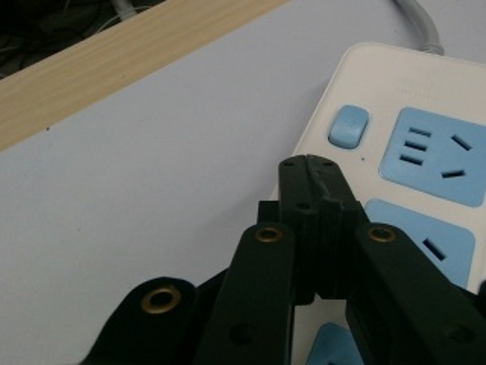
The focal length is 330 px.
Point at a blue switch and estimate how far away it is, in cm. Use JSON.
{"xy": [353, 117], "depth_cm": 12.7}
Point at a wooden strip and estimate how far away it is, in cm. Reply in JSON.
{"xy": [35, 98], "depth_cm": 22.9}
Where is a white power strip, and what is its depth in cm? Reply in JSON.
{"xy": [410, 125], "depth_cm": 12.5}
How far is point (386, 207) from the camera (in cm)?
11.0
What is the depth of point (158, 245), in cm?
14.3
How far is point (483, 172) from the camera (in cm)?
11.2
